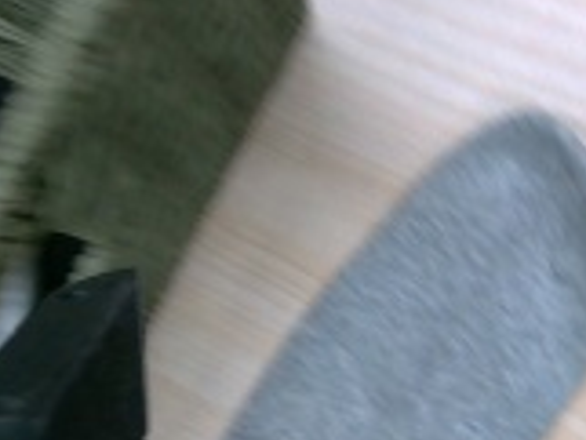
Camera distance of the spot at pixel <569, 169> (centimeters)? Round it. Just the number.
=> 22
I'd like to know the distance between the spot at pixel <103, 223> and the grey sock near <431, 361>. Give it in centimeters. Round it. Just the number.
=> 11
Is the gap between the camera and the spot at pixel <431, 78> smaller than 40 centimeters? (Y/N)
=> Y.
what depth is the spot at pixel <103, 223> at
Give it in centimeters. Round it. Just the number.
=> 17
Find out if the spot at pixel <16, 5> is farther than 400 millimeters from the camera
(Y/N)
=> N.
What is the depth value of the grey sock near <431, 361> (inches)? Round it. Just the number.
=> 9
